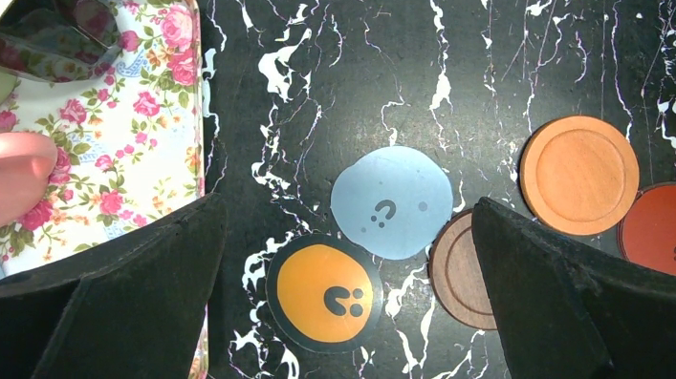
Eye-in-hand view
Prompt: Hey, can you tell me if the yellow-orange coaster at <324, 284> is narrower than 20 cm? (yes/no)
Response: yes

Prompt: in this photo, which way does the yellow-orange coaster at <324, 284> have to slide to end up at the floral tray at <119, 118>: right or left?
Response: left

Prompt: With respect to the picture, does the floral tray at <119, 118> head down or up to reach the yellow-orange coaster at <324, 284>?
Response: down

